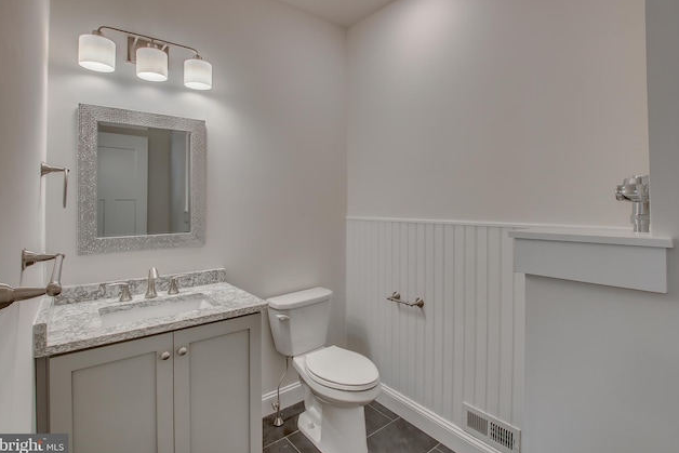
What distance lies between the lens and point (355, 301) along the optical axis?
8.25ft

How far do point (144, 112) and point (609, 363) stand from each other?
79.3 inches

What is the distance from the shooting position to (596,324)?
28.2 inches

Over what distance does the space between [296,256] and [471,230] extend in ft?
3.70

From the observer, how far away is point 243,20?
2041 millimetres

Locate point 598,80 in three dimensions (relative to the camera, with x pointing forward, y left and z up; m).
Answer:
(1.37, -1.04, 0.58)

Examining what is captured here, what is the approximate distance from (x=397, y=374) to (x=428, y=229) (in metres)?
0.97

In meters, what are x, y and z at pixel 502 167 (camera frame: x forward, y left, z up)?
(1.68, -0.80, 0.29)

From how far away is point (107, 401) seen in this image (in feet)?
4.00

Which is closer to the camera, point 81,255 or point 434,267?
point 81,255

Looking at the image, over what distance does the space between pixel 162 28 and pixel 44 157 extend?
0.86m

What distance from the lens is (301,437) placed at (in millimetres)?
1972

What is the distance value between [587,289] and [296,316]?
1.59 metres

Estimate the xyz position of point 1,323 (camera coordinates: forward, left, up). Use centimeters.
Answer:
(57, 56, -16)

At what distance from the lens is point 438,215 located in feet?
6.43

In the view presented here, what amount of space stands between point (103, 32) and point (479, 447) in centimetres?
273

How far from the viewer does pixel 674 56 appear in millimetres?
635

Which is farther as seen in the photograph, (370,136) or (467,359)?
(370,136)

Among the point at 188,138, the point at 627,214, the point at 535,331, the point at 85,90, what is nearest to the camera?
the point at 535,331

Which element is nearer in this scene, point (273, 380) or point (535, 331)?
point (535, 331)

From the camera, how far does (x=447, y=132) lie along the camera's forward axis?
1.91 meters

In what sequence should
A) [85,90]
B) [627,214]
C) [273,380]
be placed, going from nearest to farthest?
[627,214], [85,90], [273,380]

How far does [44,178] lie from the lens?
4.82 ft
